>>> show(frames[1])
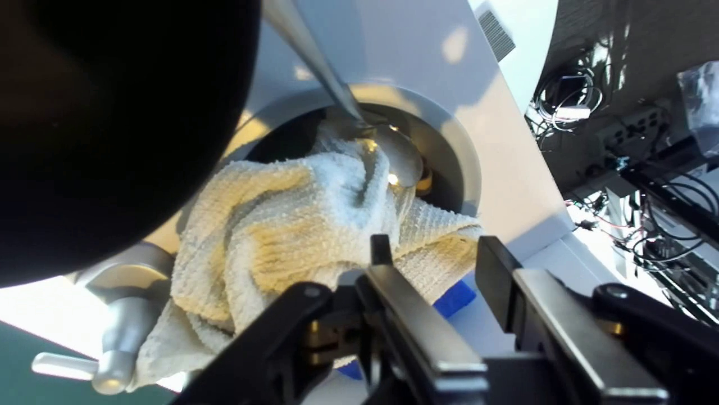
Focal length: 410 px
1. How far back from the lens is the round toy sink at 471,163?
0.243 metres
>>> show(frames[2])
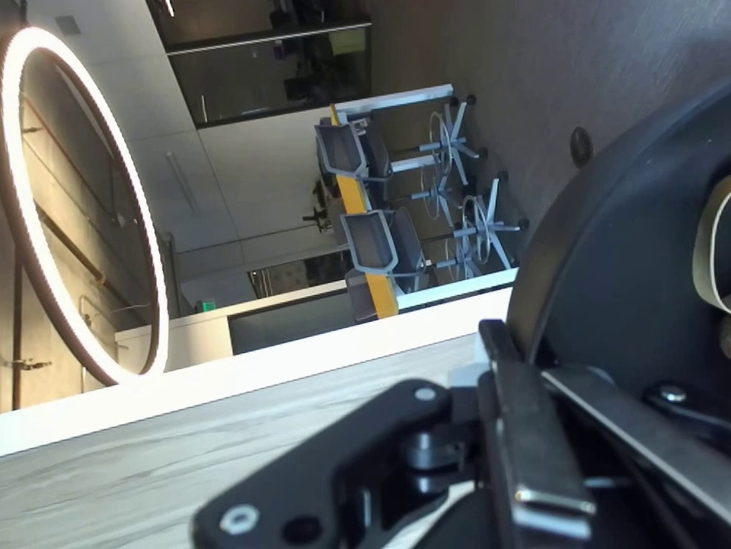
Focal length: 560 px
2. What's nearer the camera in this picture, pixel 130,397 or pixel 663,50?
Pixel 130,397
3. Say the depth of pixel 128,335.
5.207 metres
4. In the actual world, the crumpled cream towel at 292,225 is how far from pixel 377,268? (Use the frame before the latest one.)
0.063 metres
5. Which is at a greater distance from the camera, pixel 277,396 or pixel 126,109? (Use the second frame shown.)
Pixel 126,109
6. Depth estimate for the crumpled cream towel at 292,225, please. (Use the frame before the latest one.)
0.184 metres
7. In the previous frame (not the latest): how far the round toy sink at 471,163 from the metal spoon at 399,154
0.043 metres
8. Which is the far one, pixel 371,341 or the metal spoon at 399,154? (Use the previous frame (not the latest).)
The metal spoon at 399,154
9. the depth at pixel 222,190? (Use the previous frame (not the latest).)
0.202 metres
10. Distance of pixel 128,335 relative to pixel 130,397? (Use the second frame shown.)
4.162 metres
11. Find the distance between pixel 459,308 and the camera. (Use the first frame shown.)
0.288 metres
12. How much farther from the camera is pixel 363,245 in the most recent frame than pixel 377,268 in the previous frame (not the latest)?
3.230 metres
